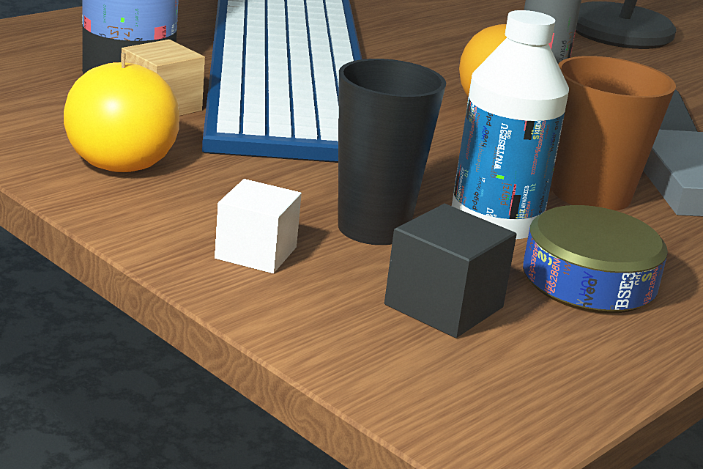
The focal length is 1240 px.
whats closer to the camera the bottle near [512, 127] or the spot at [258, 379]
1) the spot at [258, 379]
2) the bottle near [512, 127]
1
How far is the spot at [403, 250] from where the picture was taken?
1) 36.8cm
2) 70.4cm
2
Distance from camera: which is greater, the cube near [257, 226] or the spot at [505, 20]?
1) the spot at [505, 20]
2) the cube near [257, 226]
1
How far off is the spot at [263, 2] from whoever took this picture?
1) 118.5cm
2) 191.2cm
1
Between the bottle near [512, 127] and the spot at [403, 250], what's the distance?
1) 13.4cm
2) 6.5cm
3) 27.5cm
1
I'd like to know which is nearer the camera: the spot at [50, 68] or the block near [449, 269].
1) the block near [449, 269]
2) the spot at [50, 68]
1
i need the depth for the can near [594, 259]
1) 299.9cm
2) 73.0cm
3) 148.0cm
2
